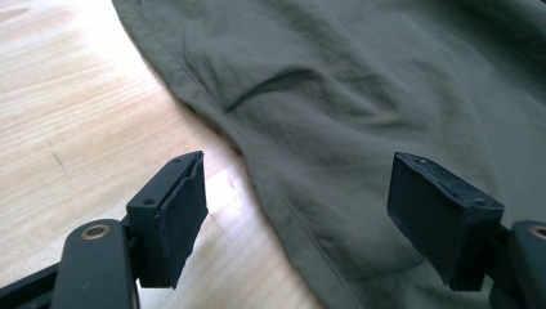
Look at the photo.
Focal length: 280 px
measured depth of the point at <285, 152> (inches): 5.4
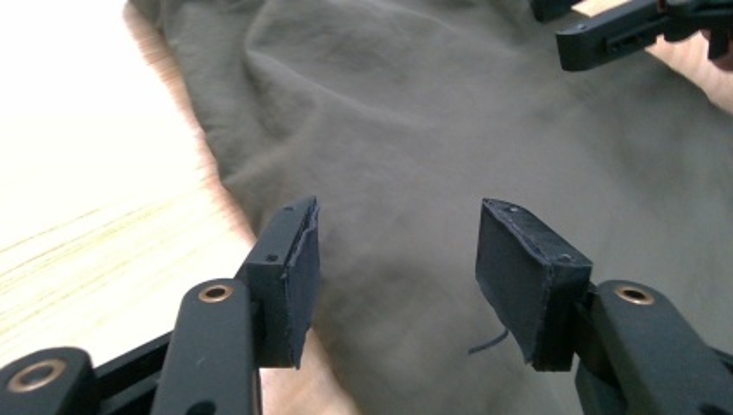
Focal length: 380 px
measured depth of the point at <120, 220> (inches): 5.4
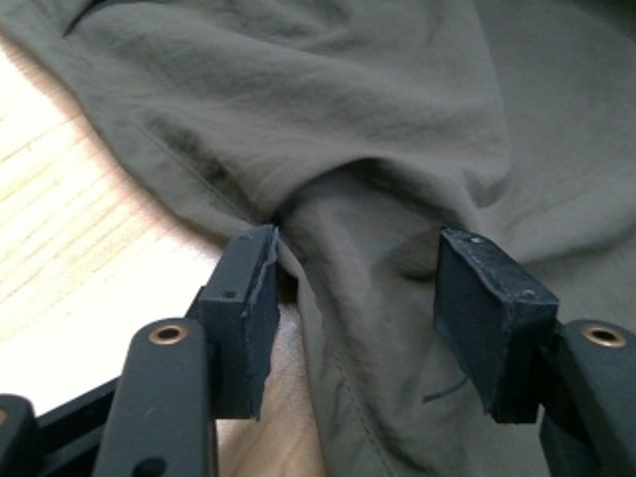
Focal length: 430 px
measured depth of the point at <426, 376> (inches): 3.6
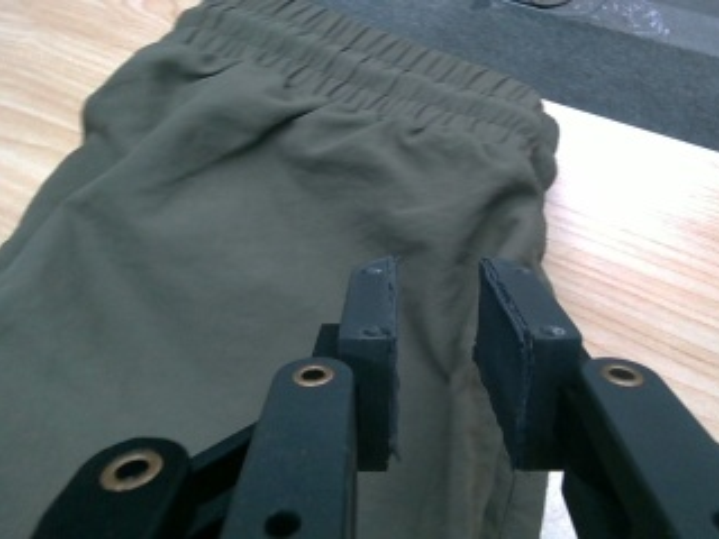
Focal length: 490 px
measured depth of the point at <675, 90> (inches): 43.5
